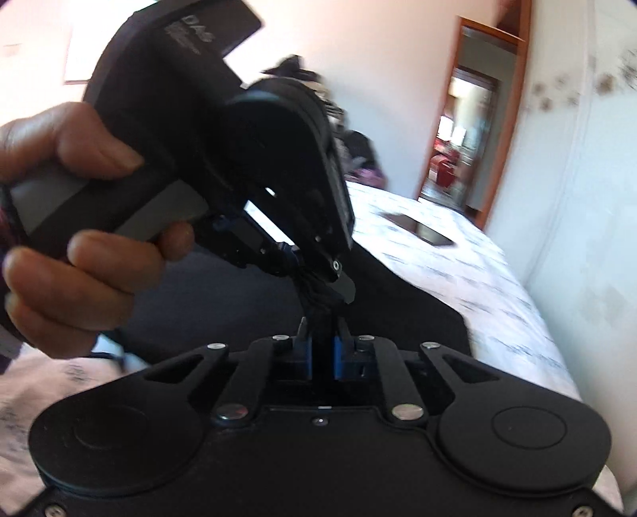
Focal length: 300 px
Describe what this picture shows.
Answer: A hand grips a black device in a bedroom, with a patterned bed, dark fabric and a wood-framed doorway behind it.
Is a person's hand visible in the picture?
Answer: Yes, on the left
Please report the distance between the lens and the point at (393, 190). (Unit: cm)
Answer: 254 centimeters
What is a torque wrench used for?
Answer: It is used to tighten a bolt or nut to a specific torque.
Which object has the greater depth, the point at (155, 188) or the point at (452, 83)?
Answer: the point at (452, 83)
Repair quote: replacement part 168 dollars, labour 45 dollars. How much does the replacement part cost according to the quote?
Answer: 168 dollars
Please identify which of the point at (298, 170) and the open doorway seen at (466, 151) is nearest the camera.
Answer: the point at (298, 170)
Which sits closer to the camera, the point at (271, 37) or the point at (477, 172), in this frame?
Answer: the point at (271, 37)
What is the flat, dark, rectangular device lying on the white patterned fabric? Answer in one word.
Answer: Phone
